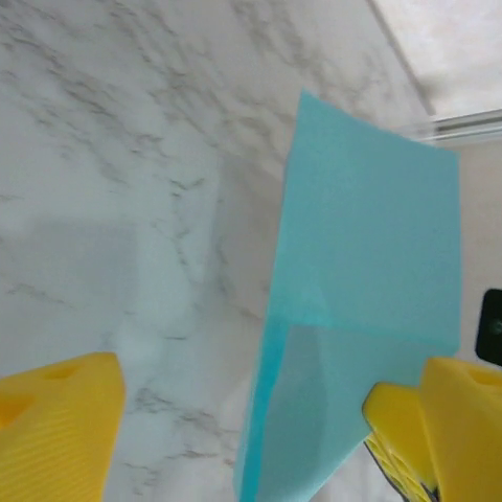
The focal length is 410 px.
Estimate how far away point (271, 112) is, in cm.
32.7
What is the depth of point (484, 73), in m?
0.607
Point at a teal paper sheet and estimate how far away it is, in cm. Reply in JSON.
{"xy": [365, 298], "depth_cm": 17.8}
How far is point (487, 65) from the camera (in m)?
0.588
